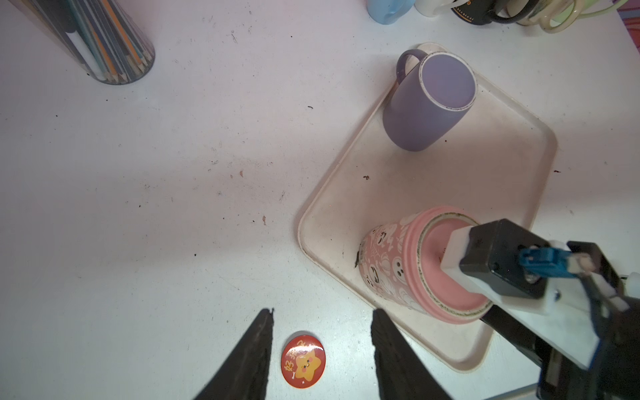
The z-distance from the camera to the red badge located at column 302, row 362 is 245 millimetres.
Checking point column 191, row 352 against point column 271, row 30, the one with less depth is point column 191, row 352.
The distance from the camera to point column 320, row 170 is 303 millimetres.
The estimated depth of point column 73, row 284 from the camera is 237 millimetres.
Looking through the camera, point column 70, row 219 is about 249 millimetres away.
